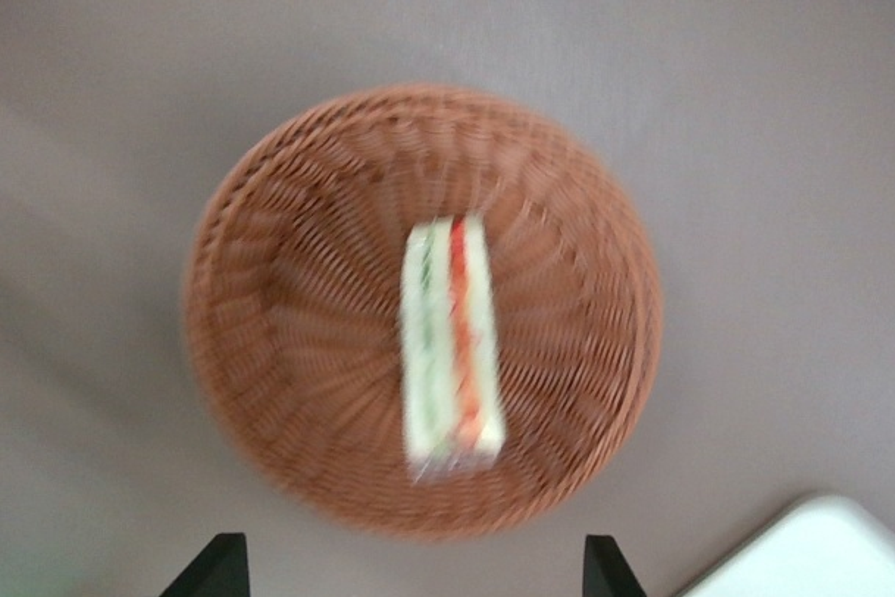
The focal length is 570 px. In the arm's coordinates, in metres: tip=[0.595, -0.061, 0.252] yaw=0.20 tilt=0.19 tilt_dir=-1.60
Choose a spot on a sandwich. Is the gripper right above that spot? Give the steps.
Sandwich: pixel (451, 355)
Spot straight below the gripper: (450, 358)
Gap right in the image ≈ 0.001 m
Gap up in the image ≈ 0.002 m
Image right, in the arm's axes = (cos(yaw), sin(yaw)) = (cos(0.20), sin(0.20)) = (0.980, 0.199)
Image up, in the arm's axes = (-sin(yaw), cos(yaw)) = (-0.199, 0.980)
Move = gap right * image right + gap up * image up = 0.001 * (0.980, 0.199) + 0.002 * (-0.199, 0.980) = (0.001, 0.002) m
Goal = tip + move = (0.595, -0.061) + (0.001, 0.002) = (0.596, -0.059) m
Length of the move = sqrt(0.001^2 + 0.002^2) = 0.002 m
Lined up (within 0.02 m)? 0.002 < 0.02, so yes
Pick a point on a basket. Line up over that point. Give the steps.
Basket: pixel (282, 294)
Spot straight below the gripper: (450, 358)
Gap right in the image ≈ -0.118 m
Gap up in the image ≈ 0.016 m
Image right, in the arm's axes = (cos(yaw), sin(yaw)) = (cos(0.20), sin(0.20)) = (0.980, 0.199)
Image up, in the arm's axes = (-sin(yaw), cos(yaw)) = (-0.199, 0.980)
Move = gap right * image right + gap up * image up = -0.118 * (0.980, 0.199) + 0.016 * (-0.199, 0.980) = (-0.119, -0.008) m
Goal = tip + move = (0.595, -0.061) + (-0.119, -0.008) = (0.476, -0.069) m
Length of the move = sqrt((-0.119)^2 + (-0.008)^2) = 0.119 m
Lined up already (within 0.02 m)? 0.119 >= 0.02, so no
